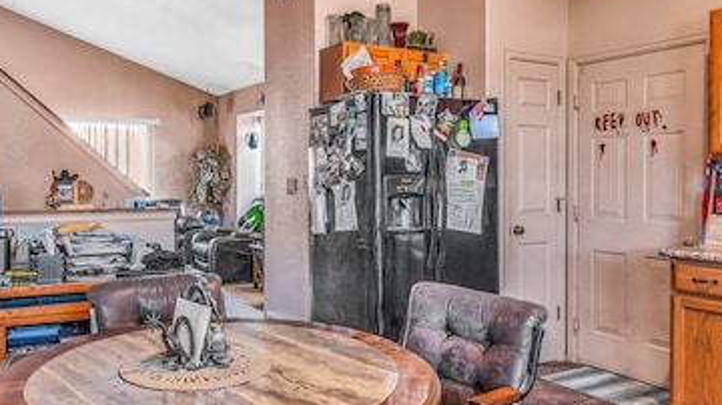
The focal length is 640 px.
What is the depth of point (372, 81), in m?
3.63
